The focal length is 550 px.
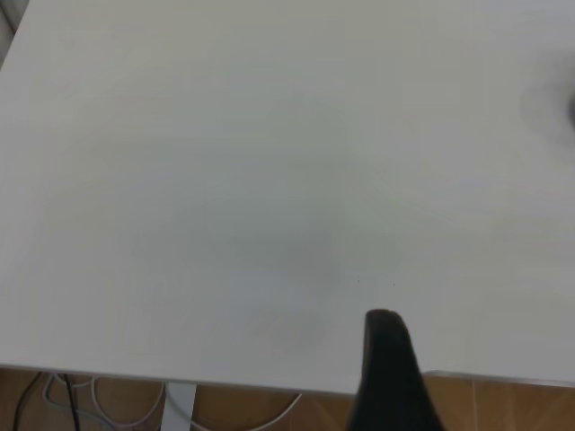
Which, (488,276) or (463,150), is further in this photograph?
(463,150)

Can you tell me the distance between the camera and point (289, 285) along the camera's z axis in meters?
0.493

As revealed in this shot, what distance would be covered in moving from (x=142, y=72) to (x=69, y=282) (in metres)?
0.238

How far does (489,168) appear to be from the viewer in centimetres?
55.3

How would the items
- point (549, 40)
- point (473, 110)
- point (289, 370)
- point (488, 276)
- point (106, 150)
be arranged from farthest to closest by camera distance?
point (549, 40) → point (473, 110) → point (106, 150) → point (488, 276) → point (289, 370)

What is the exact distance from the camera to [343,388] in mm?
93

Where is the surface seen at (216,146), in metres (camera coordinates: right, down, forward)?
(-0.078, -0.076, 0.552)

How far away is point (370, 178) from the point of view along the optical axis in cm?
54.4

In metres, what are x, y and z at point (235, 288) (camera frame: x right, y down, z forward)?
(-0.051, 0.059, 0.490)

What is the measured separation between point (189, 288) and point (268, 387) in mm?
110

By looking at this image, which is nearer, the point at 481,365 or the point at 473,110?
the point at 481,365

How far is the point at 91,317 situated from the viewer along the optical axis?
47.4 centimetres

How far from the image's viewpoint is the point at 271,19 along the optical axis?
62.7cm

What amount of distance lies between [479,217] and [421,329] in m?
0.128

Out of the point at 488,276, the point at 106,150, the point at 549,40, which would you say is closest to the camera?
the point at 488,276

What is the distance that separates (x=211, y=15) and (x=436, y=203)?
1.077 feet

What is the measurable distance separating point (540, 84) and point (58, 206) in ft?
1.676

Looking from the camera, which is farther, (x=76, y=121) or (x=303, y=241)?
(x=76, y=121)

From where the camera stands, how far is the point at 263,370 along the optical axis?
0.461 metres

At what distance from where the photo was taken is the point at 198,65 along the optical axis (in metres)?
0.594

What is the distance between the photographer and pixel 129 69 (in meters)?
0.588

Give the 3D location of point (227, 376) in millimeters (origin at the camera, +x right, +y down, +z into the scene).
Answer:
(-54, 128, 457)

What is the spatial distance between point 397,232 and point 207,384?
8.66 inches
